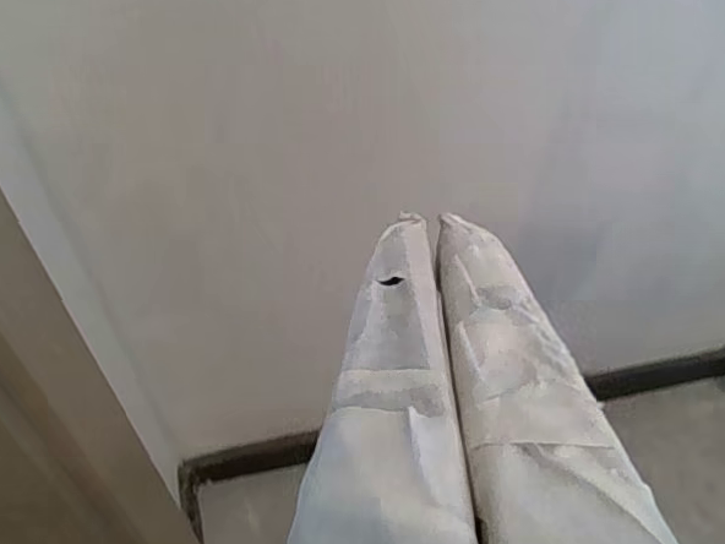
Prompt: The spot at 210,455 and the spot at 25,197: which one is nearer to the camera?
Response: the spot at 25,197

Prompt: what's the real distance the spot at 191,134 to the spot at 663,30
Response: 28.8 centimeters

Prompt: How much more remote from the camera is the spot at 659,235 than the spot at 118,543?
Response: 12.9 centimeters

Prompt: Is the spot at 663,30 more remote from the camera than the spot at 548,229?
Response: no

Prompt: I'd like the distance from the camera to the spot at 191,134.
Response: 46.9 centimeters

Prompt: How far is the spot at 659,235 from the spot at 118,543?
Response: 46.6 centimeters

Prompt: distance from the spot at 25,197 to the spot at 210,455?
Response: 37.2 centimeters

